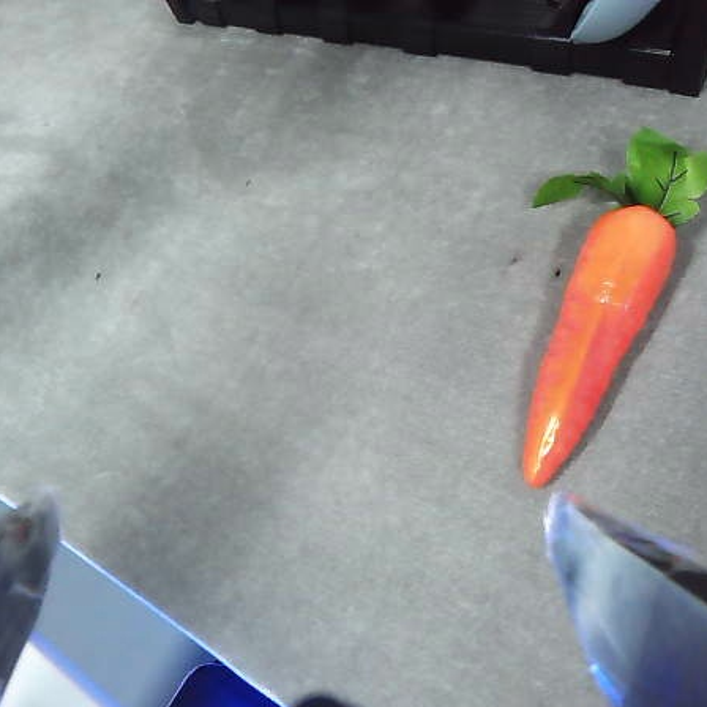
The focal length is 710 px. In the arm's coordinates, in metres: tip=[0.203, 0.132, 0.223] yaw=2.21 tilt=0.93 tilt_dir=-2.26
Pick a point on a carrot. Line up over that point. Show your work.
Carrot: pixel (597, 338)
Going straight down, the gripper lands at: (451, 674)
Gap right in the picture ≈ 0.084 m
Gap up in the picture ≈ 0.136 m
Picture right, in the arm's axes = (cos(yaw), sin(yaw)) = (cos(2.21), sin(2.21)) = (-0.597, 0.803)
Picture up, in the arm's axes = (-sin(yaw), cos(yaw)) = (-0.803, -0.597)
Move = gap right × picture right + gap up × picture up = 0.084 × (-0.597, 0.803) + 0.136 × (-0.803, -0.597) = (-0.159, -0.014) m
Goal = tip + move = (0.203, 0.132) + (-0.159, -0.014) = (0.044, 0.118) m
Length of the move = √((-0.159)² + (-0.014)²) = 0.160 m
Already lined up (within 0.02 m)? 0.160 ≥ 0.02, so no
